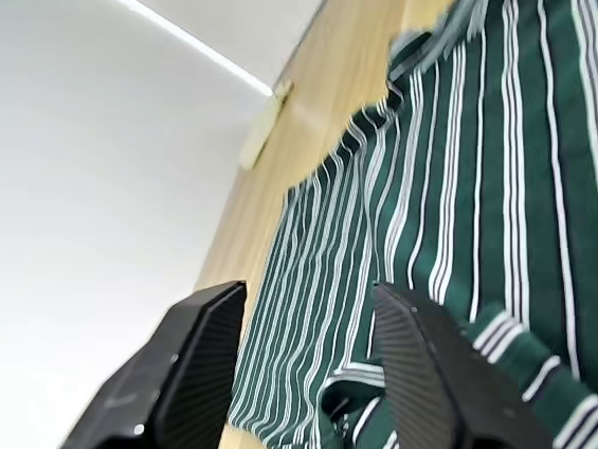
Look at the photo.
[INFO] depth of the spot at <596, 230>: 12.4 centimeters.
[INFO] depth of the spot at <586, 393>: 9.9 centimeters.
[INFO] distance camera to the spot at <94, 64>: 81.2 centimeters.
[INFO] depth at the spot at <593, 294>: 11.6 centimeters.
